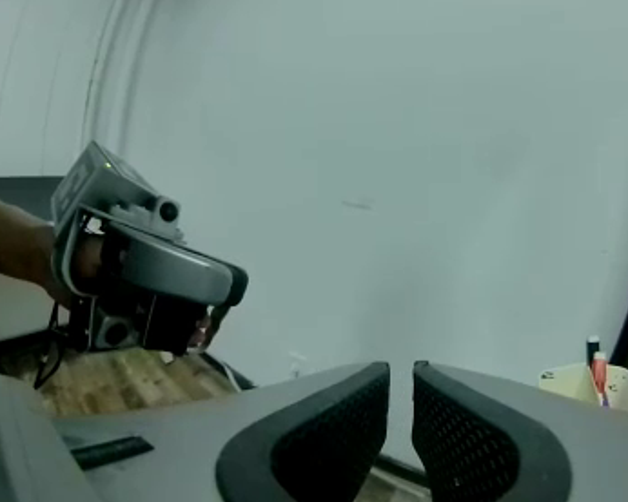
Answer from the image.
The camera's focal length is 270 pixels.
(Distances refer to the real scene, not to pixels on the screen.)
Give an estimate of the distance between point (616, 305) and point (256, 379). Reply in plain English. I'd say 1.431 metres.
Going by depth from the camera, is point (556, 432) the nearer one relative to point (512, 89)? yes
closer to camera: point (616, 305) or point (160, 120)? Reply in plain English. Point (616, 305) sits closer.
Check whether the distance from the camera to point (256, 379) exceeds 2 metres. no
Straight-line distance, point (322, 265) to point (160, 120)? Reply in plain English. About 1.460 metres.
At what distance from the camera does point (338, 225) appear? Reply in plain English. It's roughly 0.888 metres from the lens.
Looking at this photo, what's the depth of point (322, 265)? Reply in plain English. I'd say 0.953 metres.
